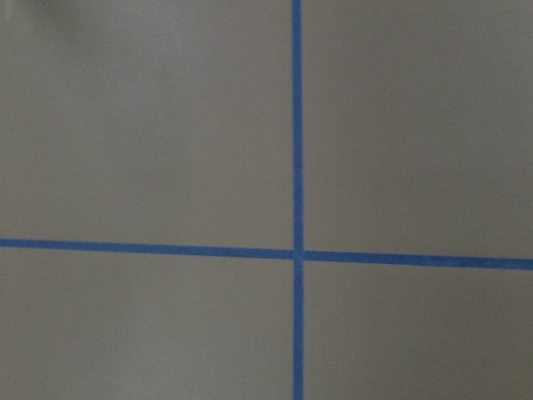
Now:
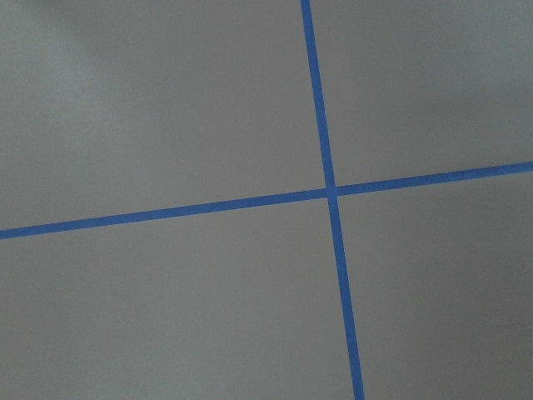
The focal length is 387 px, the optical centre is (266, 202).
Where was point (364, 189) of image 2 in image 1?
[332, 258]
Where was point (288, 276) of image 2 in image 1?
[242, 333]
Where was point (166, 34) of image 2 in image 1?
[162, 71]
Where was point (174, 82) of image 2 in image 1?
[163, 119]
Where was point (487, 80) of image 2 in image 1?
[486, 160]
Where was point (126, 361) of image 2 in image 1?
[81, 383]
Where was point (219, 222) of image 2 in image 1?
[184, 267]
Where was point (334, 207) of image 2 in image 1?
[299, 270]
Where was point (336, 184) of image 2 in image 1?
[304, 248]
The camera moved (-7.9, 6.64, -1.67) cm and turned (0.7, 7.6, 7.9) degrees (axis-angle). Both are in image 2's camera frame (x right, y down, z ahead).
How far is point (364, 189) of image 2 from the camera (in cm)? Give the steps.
Match in image 1: (332, 258)
Lens distortion: small
Corrected for the turn = (332, 258) rotated by (-0.7, -7.6, -7.9) degrees = (288, 256)
Shift in x = 288 - 364 = -76 px
Pixels from centre = 288 - 266 = 22 px
Depth = (focal length × move right - pixels from centre × move ahead) / shift = (387 × (-7.9) - 22 × (-1.67)) / (-76) = (-3057.3 - (-36.74)) / (-76) = -3020.56 / (-76) = 39.7 cm
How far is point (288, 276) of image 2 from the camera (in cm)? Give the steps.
Match in image 1: (242, 333)
Lens distortion: small
Corrected for the turn = (242, 333) rotated by (-0.7, -7.6, -7.9) degrees = (209, 346)
Shift in x = 209 - 288 = -79 px
Pixels from centre = 209 - 266 = -57 px
Depth = (focal length × move right - pixels from centre × move ahead) / shift = (387 × (-7.9) - (-57) × (-1.67)) / (-79) = (-3057.3 - 95.19) / (-79) = -3152.49 / (-79) = 39.9 cm
